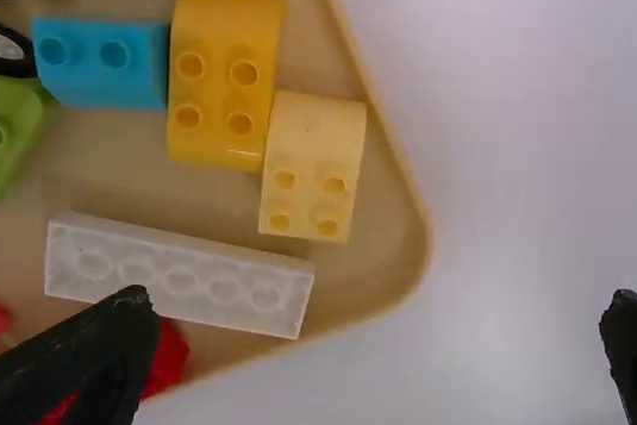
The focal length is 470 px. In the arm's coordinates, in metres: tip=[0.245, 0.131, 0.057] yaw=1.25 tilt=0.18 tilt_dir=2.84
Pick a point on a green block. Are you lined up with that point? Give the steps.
Green block: at (11, 124)
Spot straight below the gripper: (378, 174)
Gap right in the image ~ -0.115 m
Gap up in the image ~ 0.027 m
Image right, in the arm's axes = (cos(yaw), sin(yaw)) = (cos(1.25), sin(1.25)) = (0.315, 0.949)
Image up, in the arm's axes = (-sin(yaw), cos(yaw)) = (-0.949, 0.315)
Move = gap right * image right + gap up * image up = -0.115 * (0.315, 0.949) + 0.027 * (-0.949, 0.315) = (-0.062, -0.101) m
New position = tip + move = (0.245, 0.131) + (-0.062, -0.101) = (0.183, 0.030) m
Distance to move = sqrt((-0.062)**2 + (-0.101)**2) = 0.119 m
Lined up (within 0.02 m)? 0.119 >= 0.02, so no
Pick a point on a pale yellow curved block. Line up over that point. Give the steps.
Pale yellow curved block: at (314, 170)
Spot straight below the gripper: (378, 174)
Gap right in the image ~ -0.021 m
Gap up in the image ~ 0.010 m
Image right, in the arm's axes = (cos(yaw), sin(yaw)) = (cos(1.25), sin(1.25)) = (0.315, 0.949)
Image up, in the arm's axes = (-sin(yaw), cos(yaw)) = (-0.949, 0.315)
Move = gap right * image right + gap up * image up = -0.021 * (0.315, 0.949) + 0.010 * (-0.949, 0.315) = (-0.016, -0.017) m
New position = tip + move = (0.245, 0.131) + (-0.016, -0.017) = (0.229, 0.114) m
Distance to move = sqrt((-0.016)**2 + (-0.017)**2) = 0.023 m
Lined up to begin with (within 0.02 m)? 0.023 >= 0.02, so no
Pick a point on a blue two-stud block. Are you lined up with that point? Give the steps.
Blue two-stud block: at (99, 62)
Spot straight below the gripper: (378, 174)
Gap right in the image ~ -0.080 m
Gap up in the image ~ 0.047 m
Image right, in the arm's axes = (cos(yaw), sin(yaw)) = (cos(1.25), sin(1.25)) = (0.315, 0.949)
Image up, in the arm's axes = (-sin(yaw), cos(yaw)) = (-0.949, 0.315)
Move = gap right * image right + gap up * image up = -0.080 * (0.315, 0.949) + 0.047 * (-0.949, 0.315) = (-0.070, -0.061) m
New position = tip + move = (0.245, 0.131) + (-0.070, -0.061) = (0.175, 0.070) m
Distance to move = sqrt((-0.070)**2 + (-0.061)**2) = 0.093 m
Lined up (within 0.02 m)? 0.093 >= 0.02, so no
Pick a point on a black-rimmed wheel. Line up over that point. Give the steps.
Black-rimmed wheel: at (6, 52)
Spot straight below the gripper: (378, 174)
Gap right in the image ~ -0.117 m
Gap up in the image ~ 0.048 m
Image right, in the arm's axes = (cos(yaw), sin(yaw)) = (cos(1.25), sin(1.25)) = (0.315, 0.949)
Image up, in the arm's axes = (-sin(yaw), cos(yaw)) = (-0.949, 0.315)
Move = gap right * image right + gap up * image up = -0.117 * (0.315, 0.949) + 0.048 * (-0.949, 0.315) = (-0.082, -0.096) m
New position = tip + move = (0.245, 0.131) + (-0.082, -0.096) = (0.163, 0.035) m
Distance to move = sqrt((-0.082)**2 + (-0.096)**2) = 0.126 m
Lined up to begin with (within 0.02 m)? 0.126 >= 0.02, so no
